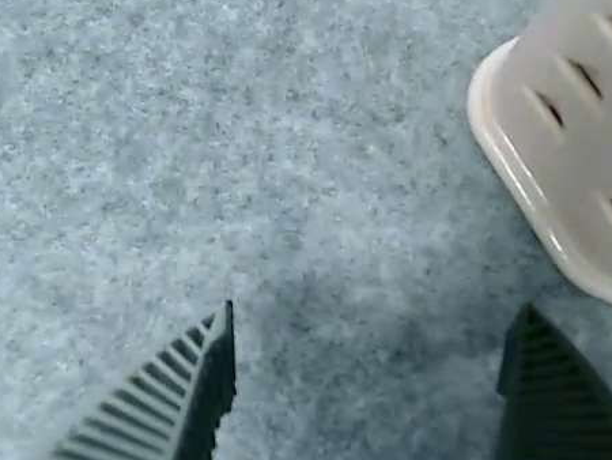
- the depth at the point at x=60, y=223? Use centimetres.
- approximately 13.6 cm
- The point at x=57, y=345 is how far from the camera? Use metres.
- approximately 0.132 m
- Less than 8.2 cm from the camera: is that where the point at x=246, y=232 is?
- no
